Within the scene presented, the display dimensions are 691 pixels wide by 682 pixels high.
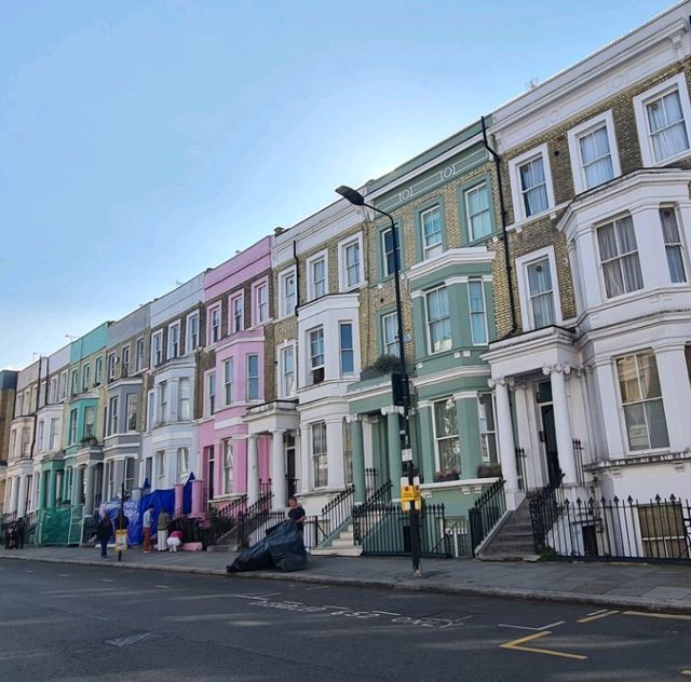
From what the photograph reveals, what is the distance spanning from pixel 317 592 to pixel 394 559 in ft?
15.2

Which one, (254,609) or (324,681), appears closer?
(324,681)

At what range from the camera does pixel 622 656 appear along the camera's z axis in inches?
269

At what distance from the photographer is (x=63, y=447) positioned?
41188 millimetres

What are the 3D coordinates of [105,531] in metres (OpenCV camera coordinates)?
(-8.49, 6.73, 24.05)

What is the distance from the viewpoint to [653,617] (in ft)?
28.8

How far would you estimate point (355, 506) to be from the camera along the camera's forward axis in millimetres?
20031

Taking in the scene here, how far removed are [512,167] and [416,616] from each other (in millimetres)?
14162

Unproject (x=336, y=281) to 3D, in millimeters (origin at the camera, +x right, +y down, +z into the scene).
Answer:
(-341, -2225, 25266)

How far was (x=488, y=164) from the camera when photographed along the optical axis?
810 inches

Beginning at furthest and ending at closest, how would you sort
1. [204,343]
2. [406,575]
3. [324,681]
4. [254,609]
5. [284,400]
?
[204,343]
[284,400]
[406,575]
[254,609]
[324,681]

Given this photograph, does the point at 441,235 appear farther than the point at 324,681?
Yes

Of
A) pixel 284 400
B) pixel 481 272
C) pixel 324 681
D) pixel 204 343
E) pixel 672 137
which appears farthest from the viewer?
pixel 204 343

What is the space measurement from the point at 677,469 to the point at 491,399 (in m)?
5.47

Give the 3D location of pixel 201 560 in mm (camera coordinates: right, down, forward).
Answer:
(-4322, 6588, 20406)

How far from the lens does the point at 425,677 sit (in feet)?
20.9

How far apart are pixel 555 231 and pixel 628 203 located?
9.45 ft

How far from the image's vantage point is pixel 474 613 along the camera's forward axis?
9.66 meters

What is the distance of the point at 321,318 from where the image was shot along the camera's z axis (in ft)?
79.2

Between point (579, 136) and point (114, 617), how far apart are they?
52.7 feet

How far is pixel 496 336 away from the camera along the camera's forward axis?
754 inches

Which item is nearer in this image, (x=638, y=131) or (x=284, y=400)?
(x=638, y=131)

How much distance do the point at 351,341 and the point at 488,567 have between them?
37.2ft
